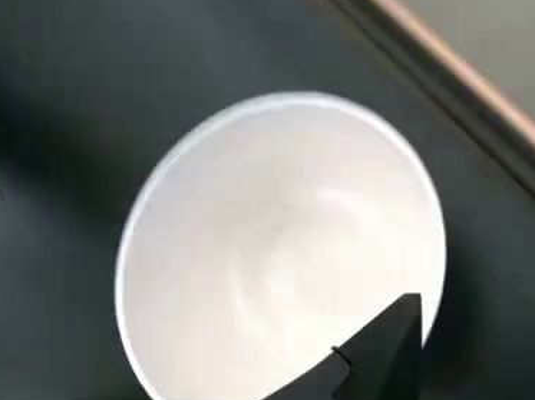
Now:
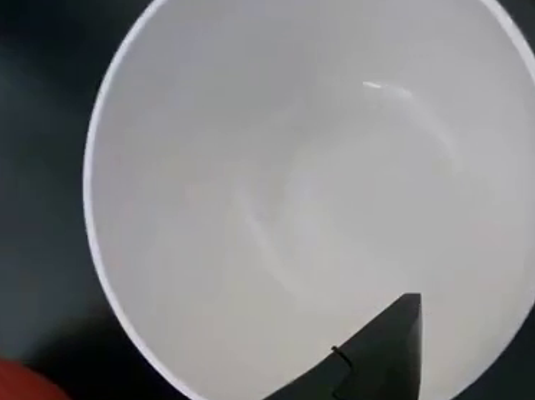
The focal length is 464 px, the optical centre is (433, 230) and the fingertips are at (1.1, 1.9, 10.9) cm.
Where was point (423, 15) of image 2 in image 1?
[357, 146]
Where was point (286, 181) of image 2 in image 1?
[267, 267]
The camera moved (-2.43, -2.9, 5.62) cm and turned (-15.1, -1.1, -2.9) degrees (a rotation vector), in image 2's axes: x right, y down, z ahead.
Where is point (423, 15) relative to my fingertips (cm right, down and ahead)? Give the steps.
Match in image 1: (357, 146)
Lens distortion: small
Without the rotation = (357, 146) rotated by (15.1, 1.1, 2.9) degrees = (368, 7)
Shift in x = 368 - 423 = -55 px
Pixels from centre = 368 - 433 = -65 px
Depth = (focal length · move right - pixels from centre · move ahead) / shift = (464 · (-2.43) - (-65) · 5.62) / (-55) = (-1127.52 - (-365.3)) / (-55) = -762.22 / (-55) = 13.9 cm
Right of the camera = (x - centre x) · depth / focal length = (423 - 433) · 13.9 / 464 = -0.3 cm
Down from the camera = (y - centre y) · depth / focal length = (15 - 230) · 13.9 / 464 = -6.4 cm
From the fingertips = (right, down, depth) - fingertips = (-0.3, -6.4, 13.9) - (1.1, 1.9, 10.9) = (-1.4, -8.3, 3.0) cm
Is that point where the fingertips would close? no
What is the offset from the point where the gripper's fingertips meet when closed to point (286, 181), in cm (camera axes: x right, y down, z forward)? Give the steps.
Match in image 1: (267, 267)
Lens distortion: small
Without the rotation = (267, 267) rotated by (15.1, 1.1, 2.9) degrees = (276, 135)
Shift in y = 135 - 181 = -46 px
Pixels from centre = 135 - 230 = -95 px
Depth = (focal length · move down - pixels from centre · move ahead) / shift = (464 · (-2.9) - (-95) · 5.62) / (-46) = (-1345.6 - (-533.9)) / (-46) = -811.7 / (-46) = 17.6 cm
Right of the camera = (x - centre x) · depth / focal length = (286 - 433) · 17.6 / 464 = -5.6 cm
Down from the camera = (y - centre y) · depth / focal length = (181 - 230) · 17.6 / 464 = -1.9 cm
From the fingertips = (right, down, depth) - fingertips = (-5.6, -1.9, 17.6) - (1.1, 1.9, 10.9) = (-6.7, -3.8, 6.7) cm
Is that point where the fingertips would close? no
